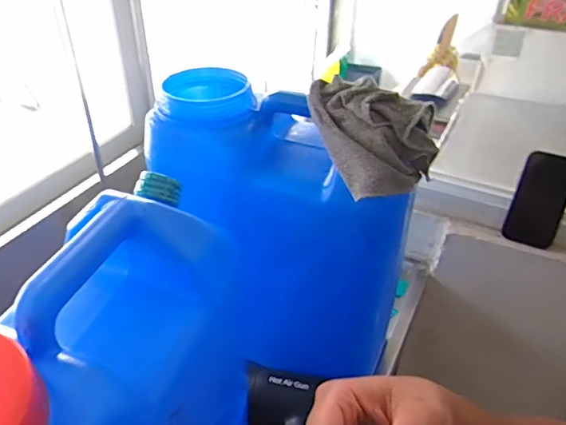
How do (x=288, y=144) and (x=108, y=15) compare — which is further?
(x=108, y=15)

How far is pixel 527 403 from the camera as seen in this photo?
2.954ft

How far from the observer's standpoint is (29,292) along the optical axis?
30.0cm

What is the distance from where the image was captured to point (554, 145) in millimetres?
1123

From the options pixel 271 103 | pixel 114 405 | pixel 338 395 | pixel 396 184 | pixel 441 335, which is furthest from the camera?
pixel 441 335

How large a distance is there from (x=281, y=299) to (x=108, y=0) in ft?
2.09

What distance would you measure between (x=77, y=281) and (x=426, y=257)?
2.249ft

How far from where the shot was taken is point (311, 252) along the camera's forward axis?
1.765ft

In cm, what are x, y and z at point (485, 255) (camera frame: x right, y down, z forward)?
(32.8, 6.9, 79.1)

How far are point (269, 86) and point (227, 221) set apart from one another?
2378 mm

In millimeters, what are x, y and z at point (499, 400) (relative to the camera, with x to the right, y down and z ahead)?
(408, 356, 923)

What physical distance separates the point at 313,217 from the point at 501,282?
0.45m

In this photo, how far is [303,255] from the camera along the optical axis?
1.780ft

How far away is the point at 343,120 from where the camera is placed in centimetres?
48.9

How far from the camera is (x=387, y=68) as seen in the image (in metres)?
2.42

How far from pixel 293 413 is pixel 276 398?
0.03 m

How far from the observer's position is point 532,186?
29.46 inches

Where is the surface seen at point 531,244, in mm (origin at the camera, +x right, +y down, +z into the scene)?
(384, 49, 760)

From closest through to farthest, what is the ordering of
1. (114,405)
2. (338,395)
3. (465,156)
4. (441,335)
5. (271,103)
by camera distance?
(338,395) < (114,405) < (271,103) < (441,335) < (465,156)

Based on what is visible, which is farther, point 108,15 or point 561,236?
point 108,15

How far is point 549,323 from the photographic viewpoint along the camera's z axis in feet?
2.66

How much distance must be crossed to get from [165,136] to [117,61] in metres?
0.45

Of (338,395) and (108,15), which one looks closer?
(338,395)
